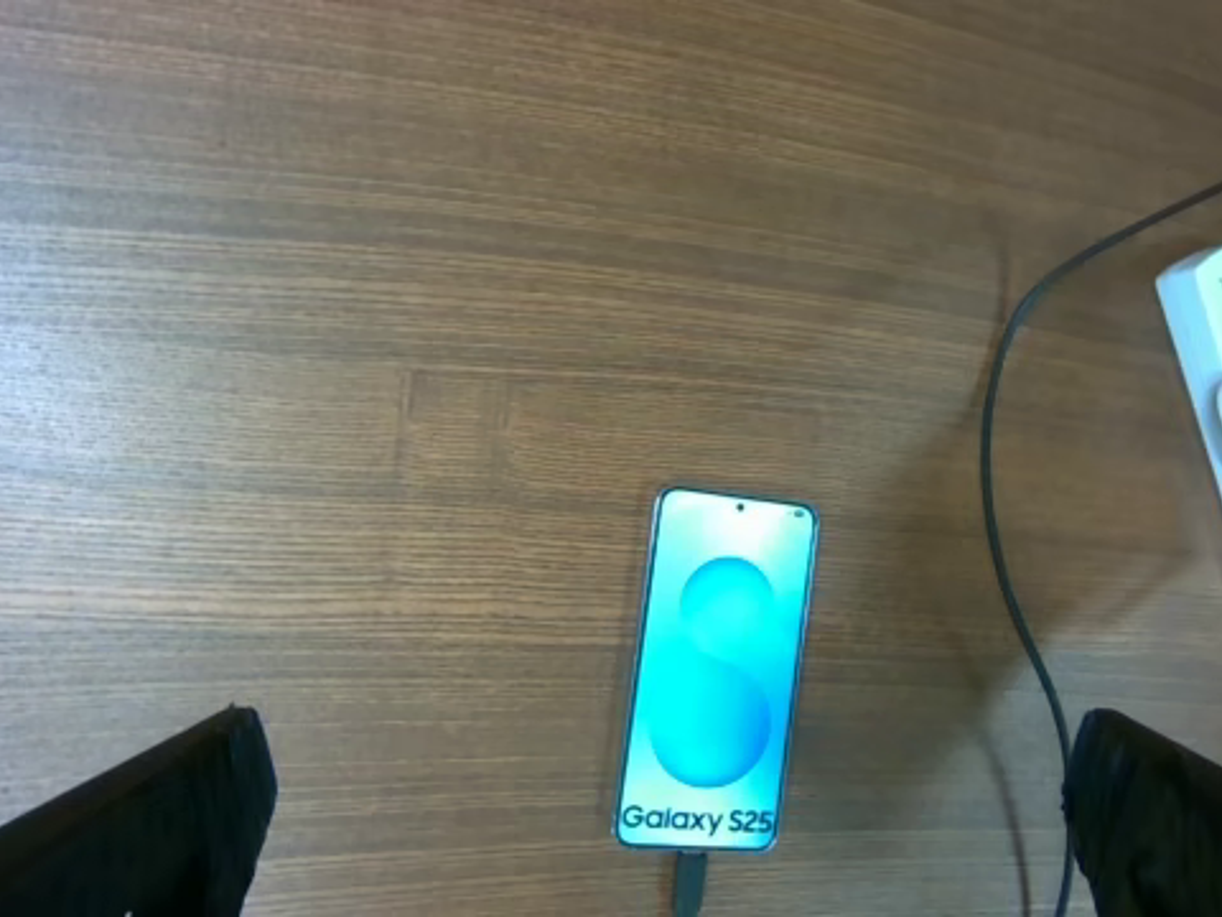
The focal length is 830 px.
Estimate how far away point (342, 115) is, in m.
0.316
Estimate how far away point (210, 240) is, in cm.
30.2
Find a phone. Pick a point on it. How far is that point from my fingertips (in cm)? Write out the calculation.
Where the fingertips would meet: pixel (670, 753), depth ≈ 9.5 cm
Phone: pixel (731, 543), depth ≈ 34.2 cm
Ahead = object depth - fingertip depth = 34.2 - 9.5 = 24.7 cm
Right of the fingertips ≈ 2.3 cm
Down from the fingertips ≈ 0.0 cm
Straight-line distance = √(ahead² + right² + down²) = √(24.7² + 2.3² + 0.0²) = 24.8 cm
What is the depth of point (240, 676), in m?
0.301
